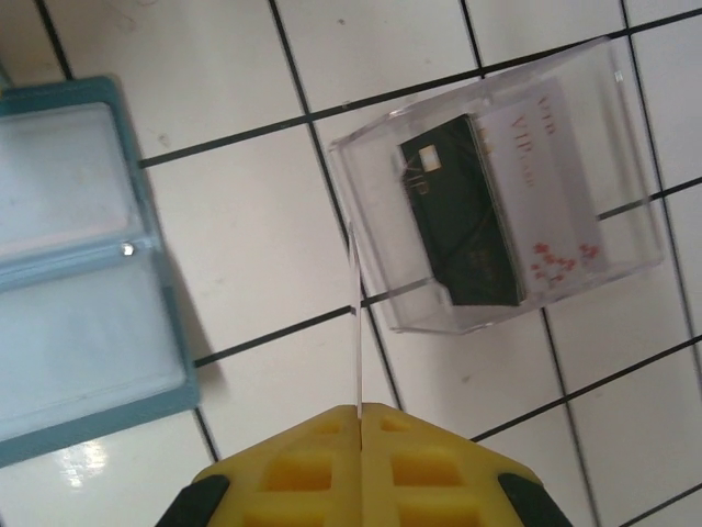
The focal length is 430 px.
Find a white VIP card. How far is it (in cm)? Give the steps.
Location: (556, 125)
Endpoints: (545, 80), (596, 271)
Span in the image = sqrt((596 - 545)**2 + (271 - 80)**2) = 198 px
Physical span ~ 8.4 cm
Depth = focal length * physical span / span in the image = 430 * 8.4 / 198 = 18.2 cm
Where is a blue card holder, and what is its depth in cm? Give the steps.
Location: (95, 365)
Endpoints: (52, 84), (100, 435)
Span in the image = sqrt((100 - 52)**2 + (435 - 84)**2) = 354 px
Physical span ~ 16.0 cm
Depth = focal length * physical span / span in the image = 430 * 16.0 / 354 = 19.4 cm
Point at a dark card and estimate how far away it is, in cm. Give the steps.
Location: (444, 178)
Endpoints: (430, 130), (485, 304)
Span in the image = sqrt((485 - 430)**2 + (304 - 130)**2) = 182 px
Physical span ~ 8.6 cm
Depth = focal length * physical span / span in the image = 430 * 8.6 / 182 = 20.3 cm
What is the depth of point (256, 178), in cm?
21.6
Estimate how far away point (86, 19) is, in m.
0.20
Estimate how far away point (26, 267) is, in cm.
19.0
